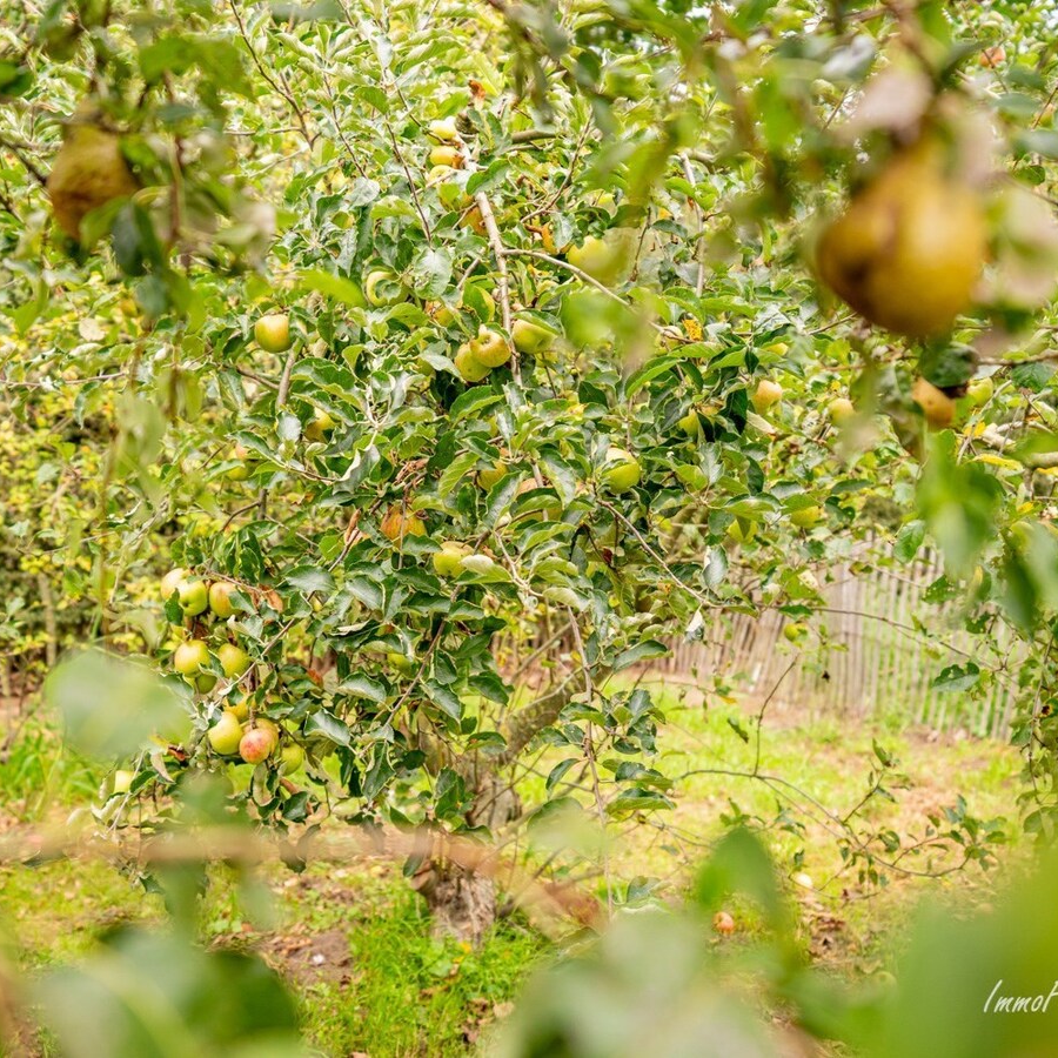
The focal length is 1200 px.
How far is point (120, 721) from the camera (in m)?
0.426
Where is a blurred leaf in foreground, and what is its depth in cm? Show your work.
Location: (115, 704)
Endpoints: (47, 690), (188, 721)
Apparent size = √((188 − 47)² + (721 − 690)²) = 144 px
True size ≈ 5.2 cm
Depth = focal length × true size ÷ apparent size = 1200 × 5.2 ÷ 144 = 43.3 cm
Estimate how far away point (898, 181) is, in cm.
48.3
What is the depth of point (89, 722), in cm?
42.4
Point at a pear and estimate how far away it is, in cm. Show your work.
Location: (908, 246)
Endpoints: (884, 327), (937, 145)
Apparent size = √((937 − 884)² + (327 − 145)²) = 190 px
True size ≈ 7.7 cm
Depth = focal length × true size ÷ apparent size = 1200 × 7.7 ÷ 190 = 48.6 cm
